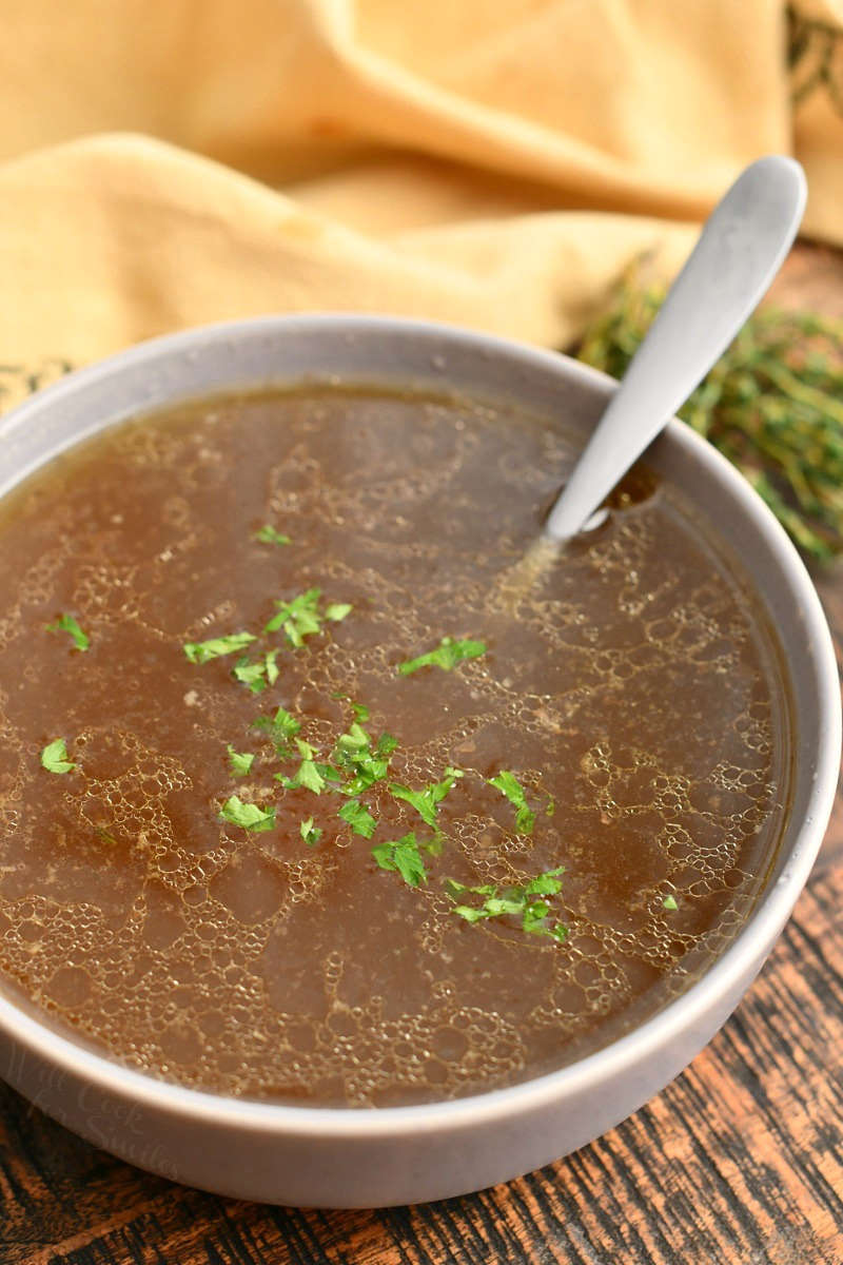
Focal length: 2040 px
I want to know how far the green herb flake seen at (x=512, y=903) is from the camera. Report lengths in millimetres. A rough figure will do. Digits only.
347
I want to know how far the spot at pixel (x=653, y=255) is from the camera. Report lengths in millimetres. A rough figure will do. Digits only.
497
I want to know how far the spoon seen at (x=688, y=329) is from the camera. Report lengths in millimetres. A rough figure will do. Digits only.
411
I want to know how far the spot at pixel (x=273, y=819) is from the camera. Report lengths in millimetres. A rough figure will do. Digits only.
357
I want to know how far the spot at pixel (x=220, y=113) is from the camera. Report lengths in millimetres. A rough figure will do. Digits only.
505
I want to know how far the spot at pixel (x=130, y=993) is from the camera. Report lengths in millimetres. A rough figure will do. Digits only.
338
